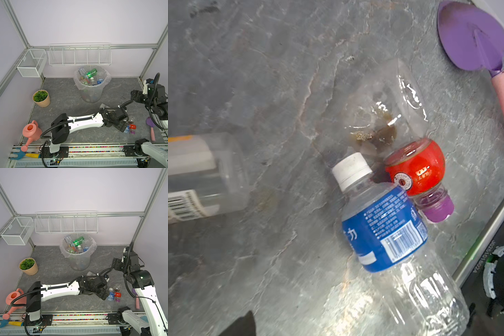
Lateral shift needed to align the end effector with the red-label bottle located at (415, 171)? (in inches) Reply in plain English.
I need to move sideways to line up with the red-label bottle located at (415, 171), and the move is 2.1 inches right.

Lateral shift needed to align the end effector with the blue-labelled bottle located at (387, 229)? (in inches) Reply in plain English.
I need to move sideways to line up with the blue-labelled bottle located at (387, 229), and the move is 1.0 inches right.

How much more must the gripper move forward for its fingers to be level with the red-label bottle located at (415, 171)? (in inches) Reply in plain English.
The approach-axis offset between the TCP and the red-label bottle located at (415, 171) is 5.0 inches.

